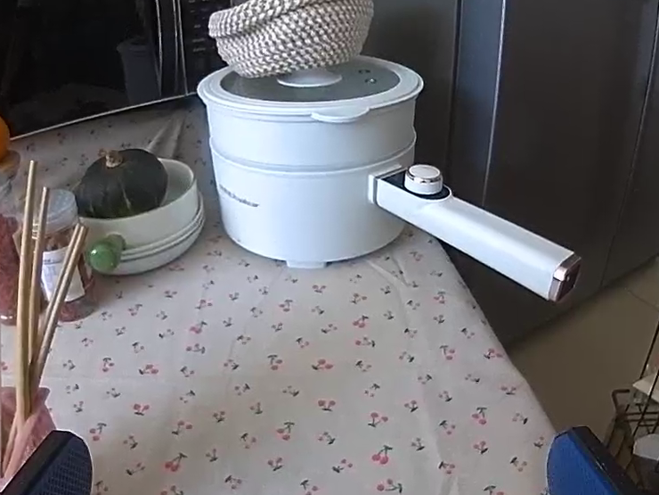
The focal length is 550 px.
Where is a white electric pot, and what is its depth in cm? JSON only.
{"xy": [310, 154], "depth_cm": 49.2}
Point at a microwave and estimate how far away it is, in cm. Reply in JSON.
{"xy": [43, 29], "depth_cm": 56.1}
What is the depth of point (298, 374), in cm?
45.4
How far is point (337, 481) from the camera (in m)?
0.363
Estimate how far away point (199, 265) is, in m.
0.587
